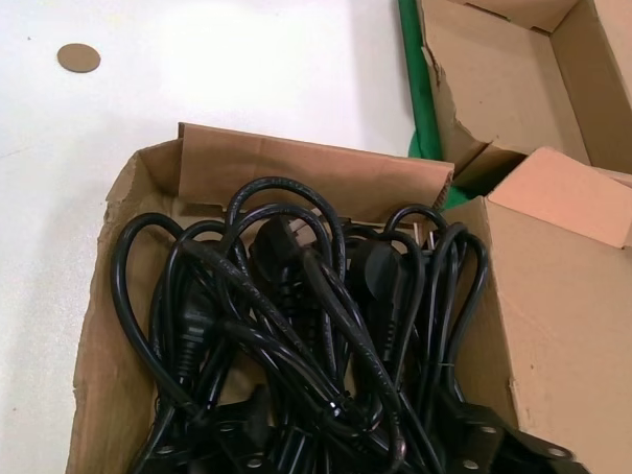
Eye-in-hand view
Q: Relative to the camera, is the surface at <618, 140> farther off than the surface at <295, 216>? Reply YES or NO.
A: YES.
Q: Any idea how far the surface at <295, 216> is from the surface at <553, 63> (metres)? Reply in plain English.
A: My estimate is 0.388 metres.
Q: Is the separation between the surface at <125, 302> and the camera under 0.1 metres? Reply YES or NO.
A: NO.
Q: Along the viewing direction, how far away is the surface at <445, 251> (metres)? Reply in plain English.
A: Around 0.248 metres.
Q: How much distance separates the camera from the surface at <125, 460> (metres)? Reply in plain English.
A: Estimated at 0.180 metres.
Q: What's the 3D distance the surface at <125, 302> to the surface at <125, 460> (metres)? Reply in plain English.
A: It's about 0.070 metres.
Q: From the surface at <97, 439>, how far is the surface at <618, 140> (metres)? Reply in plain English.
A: Straight line: 0.459 metres.
